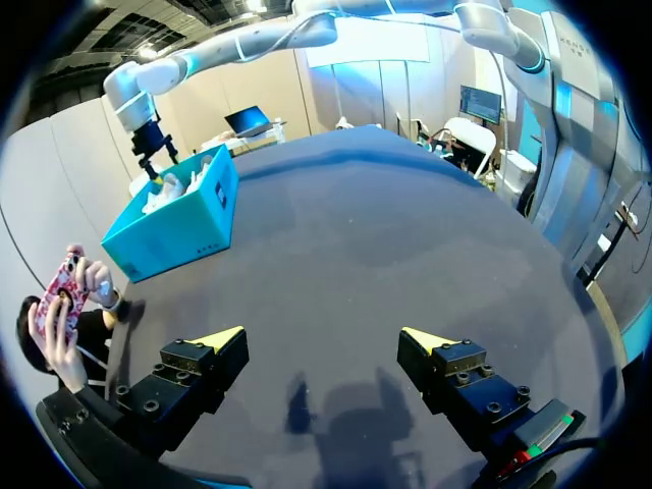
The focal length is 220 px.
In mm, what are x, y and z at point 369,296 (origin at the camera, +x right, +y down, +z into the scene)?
(61, 65, 285)

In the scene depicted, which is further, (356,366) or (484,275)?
(484,275)

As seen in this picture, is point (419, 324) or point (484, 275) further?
point (484, 275)

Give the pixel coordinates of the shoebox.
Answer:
(178, 218)

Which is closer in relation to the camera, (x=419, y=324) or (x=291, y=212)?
(x=419, y=324)

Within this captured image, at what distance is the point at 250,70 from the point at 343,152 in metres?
1.904

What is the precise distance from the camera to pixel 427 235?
35.0cm

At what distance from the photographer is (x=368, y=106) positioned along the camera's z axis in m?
1.826

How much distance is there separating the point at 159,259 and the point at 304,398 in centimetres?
39.7

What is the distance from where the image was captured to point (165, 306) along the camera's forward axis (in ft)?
1.044

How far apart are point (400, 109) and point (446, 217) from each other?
6.954 ft

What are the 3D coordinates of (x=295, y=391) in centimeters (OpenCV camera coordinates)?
(-3.2, 16.2, 20.6)

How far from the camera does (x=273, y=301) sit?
30.3 cm

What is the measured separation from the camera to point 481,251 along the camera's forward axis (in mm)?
303

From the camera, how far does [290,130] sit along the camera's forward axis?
2070 mm

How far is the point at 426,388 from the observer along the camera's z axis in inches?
2.82

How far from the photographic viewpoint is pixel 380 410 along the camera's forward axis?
178mm

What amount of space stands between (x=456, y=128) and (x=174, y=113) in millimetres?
2773
